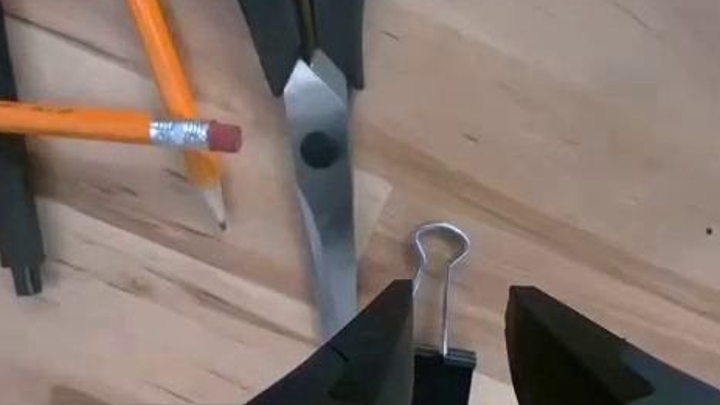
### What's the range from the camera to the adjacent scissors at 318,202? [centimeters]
14.0 centimeters

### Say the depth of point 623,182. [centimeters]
13.2 centimeters

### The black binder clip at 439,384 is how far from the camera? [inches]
5.7 inches

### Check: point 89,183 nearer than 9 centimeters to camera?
No

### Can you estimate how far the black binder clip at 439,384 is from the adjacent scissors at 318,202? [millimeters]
64 millimeters

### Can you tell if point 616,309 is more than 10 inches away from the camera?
No

